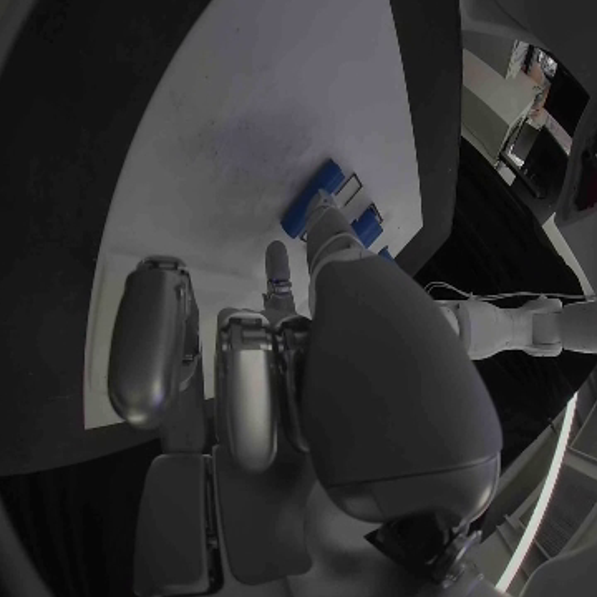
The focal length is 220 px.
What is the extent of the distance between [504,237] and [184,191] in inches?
59.83

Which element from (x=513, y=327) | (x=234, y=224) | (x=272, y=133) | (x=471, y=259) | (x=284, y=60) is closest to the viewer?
(x=284, y=60)

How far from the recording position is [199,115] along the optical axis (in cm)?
7.9

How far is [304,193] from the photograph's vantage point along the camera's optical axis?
0.14 m

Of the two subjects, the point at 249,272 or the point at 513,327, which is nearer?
the point at 249,272

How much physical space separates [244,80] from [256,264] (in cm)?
10.7

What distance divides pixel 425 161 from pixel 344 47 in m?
0.16

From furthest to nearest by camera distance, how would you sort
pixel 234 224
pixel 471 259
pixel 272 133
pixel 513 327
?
pixel 471 259, pixel 513 327, pixel 234 224, pixel 272 133

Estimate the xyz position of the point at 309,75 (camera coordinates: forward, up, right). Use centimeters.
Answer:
(8.7, 8.7, 0.3)

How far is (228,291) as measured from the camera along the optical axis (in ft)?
0.56

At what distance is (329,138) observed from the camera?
122 millimetres

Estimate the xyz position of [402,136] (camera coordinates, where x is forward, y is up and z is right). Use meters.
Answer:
(0.149, 0.106, 0.082)

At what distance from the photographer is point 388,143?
147 mm

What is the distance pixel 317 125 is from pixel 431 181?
0.680ft

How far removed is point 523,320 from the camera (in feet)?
1.13

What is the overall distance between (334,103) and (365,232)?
0.09 metres

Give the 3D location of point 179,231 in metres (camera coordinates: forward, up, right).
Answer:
(0.113, 0.029, -0.066)

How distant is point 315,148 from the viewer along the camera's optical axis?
12.3cm

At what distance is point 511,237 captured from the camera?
895mm

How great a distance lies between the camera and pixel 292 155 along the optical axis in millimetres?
119

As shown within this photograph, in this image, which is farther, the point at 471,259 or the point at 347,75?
the point at 471,259

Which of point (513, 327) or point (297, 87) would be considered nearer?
point (297, 87)

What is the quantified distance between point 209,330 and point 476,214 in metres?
1.47
